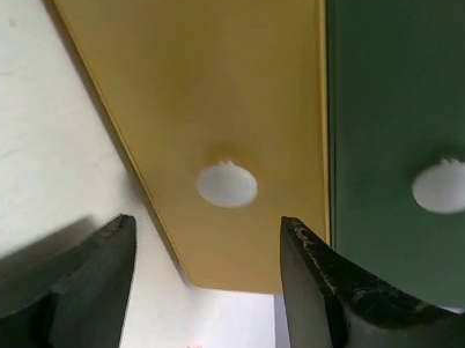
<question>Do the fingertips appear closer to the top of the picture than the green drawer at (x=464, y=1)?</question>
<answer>No.</answer>
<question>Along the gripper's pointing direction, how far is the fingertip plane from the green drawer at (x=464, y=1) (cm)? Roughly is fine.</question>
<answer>Around 2 centimetres to go.</answer>
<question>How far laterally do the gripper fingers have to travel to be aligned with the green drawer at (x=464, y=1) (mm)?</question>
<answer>Around 65 millimetres to the right.</answer>
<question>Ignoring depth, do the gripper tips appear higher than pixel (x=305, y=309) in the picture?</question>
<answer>Yes.</answer>
